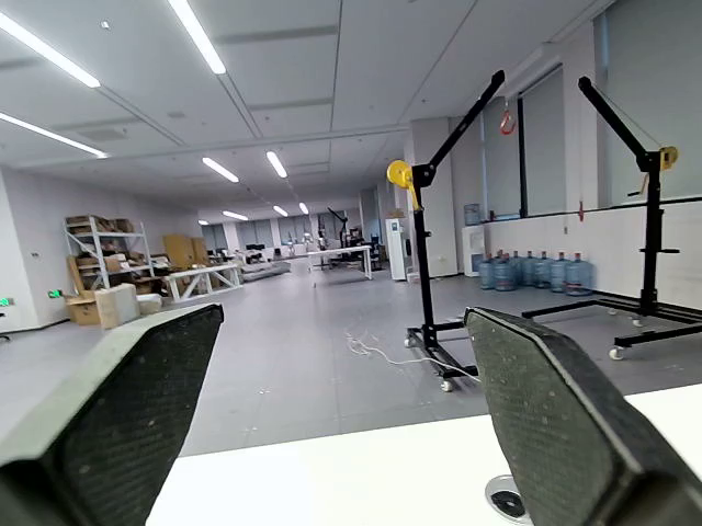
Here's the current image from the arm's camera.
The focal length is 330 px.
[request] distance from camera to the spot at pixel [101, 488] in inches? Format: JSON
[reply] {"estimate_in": 2.1}
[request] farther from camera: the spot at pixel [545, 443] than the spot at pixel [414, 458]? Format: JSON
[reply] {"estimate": false}
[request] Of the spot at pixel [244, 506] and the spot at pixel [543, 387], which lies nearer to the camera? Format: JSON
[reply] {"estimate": "spot at pixel [543, 387]"}
